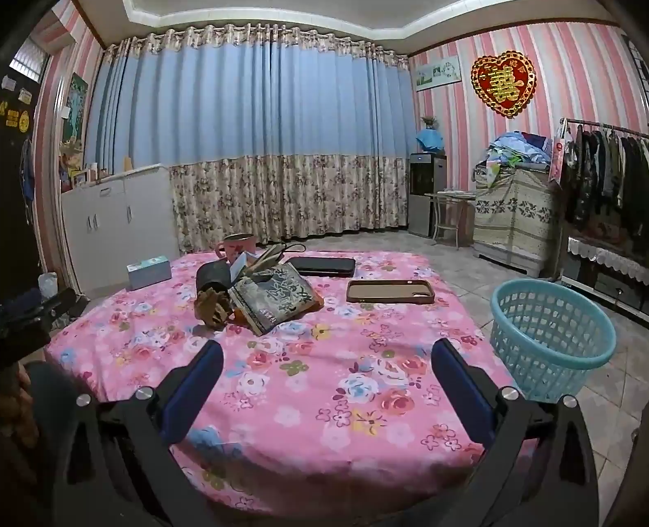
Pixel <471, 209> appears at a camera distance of 2.3 m.
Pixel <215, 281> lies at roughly 0.4 m from the camera.
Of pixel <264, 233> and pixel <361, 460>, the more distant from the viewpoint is pixel <264, 233>.
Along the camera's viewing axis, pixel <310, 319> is 0.4 m out.
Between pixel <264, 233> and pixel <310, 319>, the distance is 2.4 m.
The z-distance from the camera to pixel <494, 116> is 1.9 m.
